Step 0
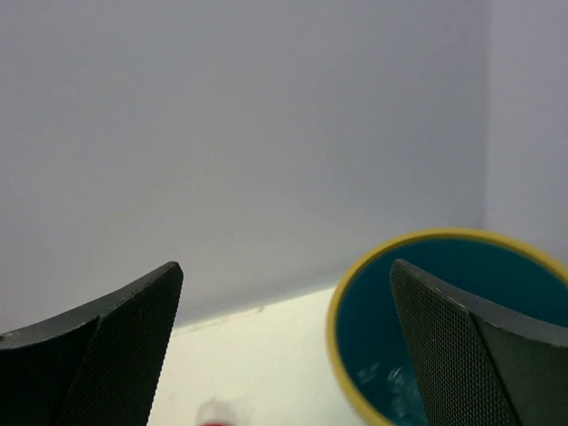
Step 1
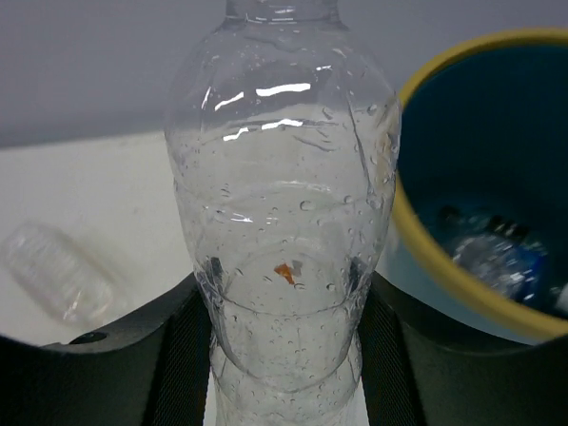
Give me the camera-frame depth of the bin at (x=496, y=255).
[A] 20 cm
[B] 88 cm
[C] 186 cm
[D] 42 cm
D
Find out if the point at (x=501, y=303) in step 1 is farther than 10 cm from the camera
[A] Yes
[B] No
A
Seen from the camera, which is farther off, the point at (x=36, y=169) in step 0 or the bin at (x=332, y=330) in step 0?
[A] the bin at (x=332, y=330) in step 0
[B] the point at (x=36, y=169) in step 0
B
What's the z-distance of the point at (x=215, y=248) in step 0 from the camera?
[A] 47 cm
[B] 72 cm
B
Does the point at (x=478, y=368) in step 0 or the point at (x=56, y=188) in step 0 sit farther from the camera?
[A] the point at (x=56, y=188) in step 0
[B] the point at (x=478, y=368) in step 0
A
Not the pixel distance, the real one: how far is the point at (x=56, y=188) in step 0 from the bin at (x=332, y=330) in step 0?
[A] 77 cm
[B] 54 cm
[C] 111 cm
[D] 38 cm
B
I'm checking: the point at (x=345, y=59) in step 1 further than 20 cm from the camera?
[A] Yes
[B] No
A
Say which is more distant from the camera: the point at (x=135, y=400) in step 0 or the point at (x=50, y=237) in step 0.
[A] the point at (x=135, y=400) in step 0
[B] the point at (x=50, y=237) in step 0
B
